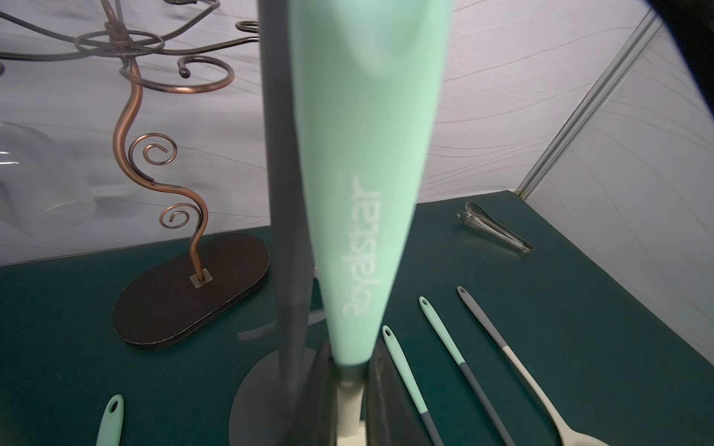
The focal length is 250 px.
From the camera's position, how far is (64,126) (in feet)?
0.91

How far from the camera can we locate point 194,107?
322 millimetres

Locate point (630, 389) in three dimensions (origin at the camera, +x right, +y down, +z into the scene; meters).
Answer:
(0.449, 0.264, 0.404)

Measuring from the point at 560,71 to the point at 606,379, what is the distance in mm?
553

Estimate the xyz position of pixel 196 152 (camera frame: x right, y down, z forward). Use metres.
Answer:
(-0.226, -0.085, 0.361)

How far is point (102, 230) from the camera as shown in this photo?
1.316 feet

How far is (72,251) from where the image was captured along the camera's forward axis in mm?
404

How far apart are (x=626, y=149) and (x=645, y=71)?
153mm

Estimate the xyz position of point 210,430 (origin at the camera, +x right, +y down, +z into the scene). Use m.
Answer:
(-0.163, 0.231, 0.286)

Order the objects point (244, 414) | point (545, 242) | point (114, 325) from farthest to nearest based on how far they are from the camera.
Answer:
point (545, 242)
point (114, 325)
point (244, 414)

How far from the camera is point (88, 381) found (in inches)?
11.69

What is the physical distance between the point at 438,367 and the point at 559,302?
1.039ft

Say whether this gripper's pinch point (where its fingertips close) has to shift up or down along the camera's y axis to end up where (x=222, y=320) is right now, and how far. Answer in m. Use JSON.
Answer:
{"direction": "down", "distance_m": 0.095}

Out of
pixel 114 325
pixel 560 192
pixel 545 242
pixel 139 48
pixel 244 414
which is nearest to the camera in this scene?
pixel 139 48

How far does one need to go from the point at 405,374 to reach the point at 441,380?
2.25 inches

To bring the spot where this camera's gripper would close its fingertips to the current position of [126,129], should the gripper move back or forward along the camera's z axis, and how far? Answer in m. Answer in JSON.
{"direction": "forward", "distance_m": 0.130}

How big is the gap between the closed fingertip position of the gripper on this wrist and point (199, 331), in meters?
0.35

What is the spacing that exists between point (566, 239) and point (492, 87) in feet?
1.42

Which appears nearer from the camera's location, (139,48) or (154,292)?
(139,48)

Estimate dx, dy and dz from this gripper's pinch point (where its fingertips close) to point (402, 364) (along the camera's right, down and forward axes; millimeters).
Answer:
(72, 153, 269)

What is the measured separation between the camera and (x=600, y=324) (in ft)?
1.58

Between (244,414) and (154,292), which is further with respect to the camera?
(154,292)

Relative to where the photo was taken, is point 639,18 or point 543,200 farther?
point 543,200

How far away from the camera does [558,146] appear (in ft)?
2.24

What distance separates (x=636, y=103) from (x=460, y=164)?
1.265ft

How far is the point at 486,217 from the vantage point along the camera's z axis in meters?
0.62

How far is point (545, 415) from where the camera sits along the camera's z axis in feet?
1.17
